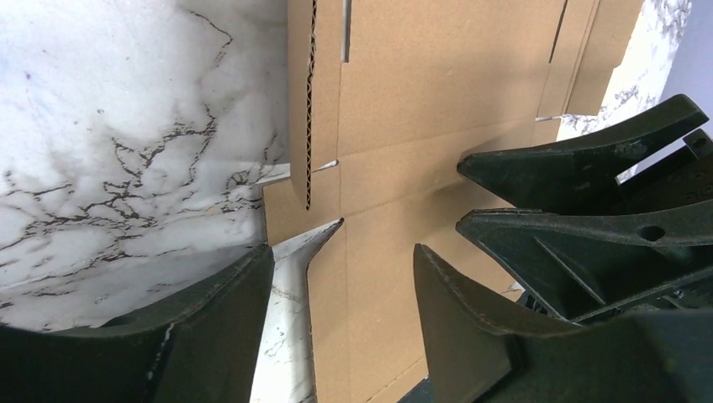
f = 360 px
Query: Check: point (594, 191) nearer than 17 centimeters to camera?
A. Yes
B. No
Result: B. No
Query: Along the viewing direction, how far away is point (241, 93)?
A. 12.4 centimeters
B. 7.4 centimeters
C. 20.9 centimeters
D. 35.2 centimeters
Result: A. 12.4 centimeters
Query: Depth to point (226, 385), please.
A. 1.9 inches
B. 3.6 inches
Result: B. 3.6 inches
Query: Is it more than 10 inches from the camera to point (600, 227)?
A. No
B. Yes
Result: A. No
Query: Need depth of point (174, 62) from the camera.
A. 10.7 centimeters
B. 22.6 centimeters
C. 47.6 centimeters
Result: A. 10.7 centimeters
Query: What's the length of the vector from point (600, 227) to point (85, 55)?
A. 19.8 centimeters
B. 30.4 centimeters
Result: A. 19.8 centimeters
